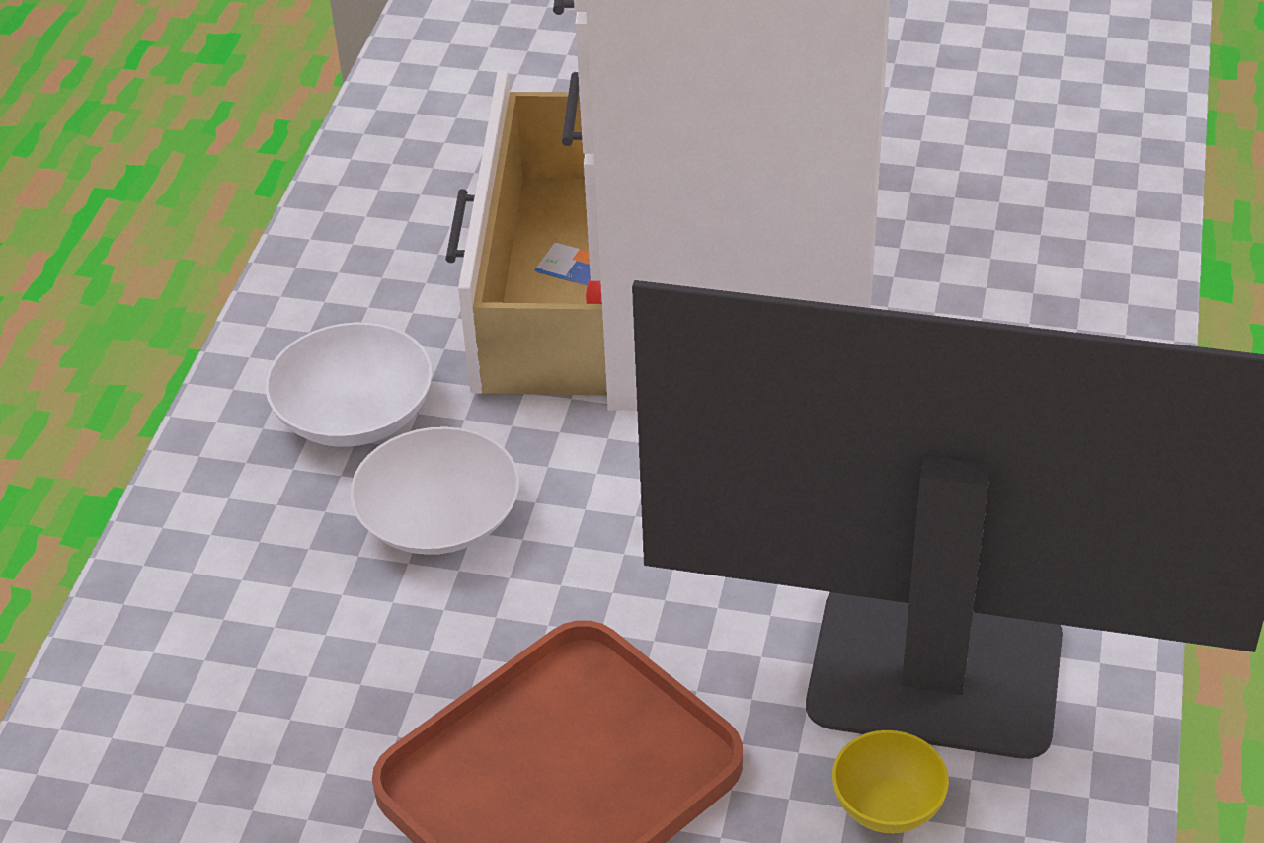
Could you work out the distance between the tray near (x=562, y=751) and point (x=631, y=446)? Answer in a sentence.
Taking depth into account, the tray near (x=562, y=751) and point (x=631, y=446) are 0.39 metres apart.
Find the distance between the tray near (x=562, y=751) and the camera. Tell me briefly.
The tray near (x=562, y=751) sits 1.88 metres from the camera.
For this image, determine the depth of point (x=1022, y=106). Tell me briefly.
Looking through the camera, point (x=1022, y=106) is about 2.56 metres away.
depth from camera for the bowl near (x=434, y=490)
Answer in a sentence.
The camera's distance to the bowl near (x=434, y=490) comes out to 2.12 metres.
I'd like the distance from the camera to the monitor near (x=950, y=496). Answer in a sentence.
In this image, the depth of the monitor near (x=950, y=496) is roughly 1.73 metres.
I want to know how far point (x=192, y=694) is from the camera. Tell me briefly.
Looking through the camera, point (x=192, y=694) is about 1.95 metres away.
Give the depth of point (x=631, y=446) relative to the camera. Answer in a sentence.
The estimated depth of point (x=631, y=446) from the camera is 2.16 metres.
